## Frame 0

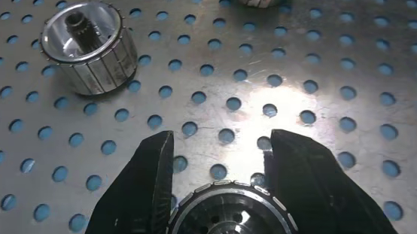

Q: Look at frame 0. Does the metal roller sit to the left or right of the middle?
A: Left.
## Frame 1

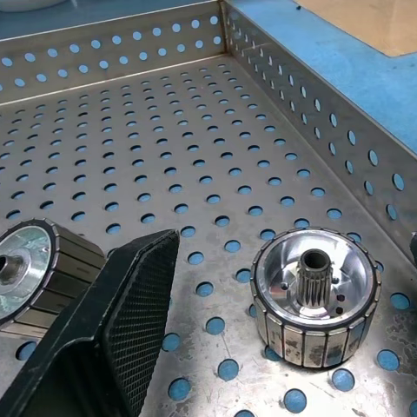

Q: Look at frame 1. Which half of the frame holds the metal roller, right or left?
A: Right.
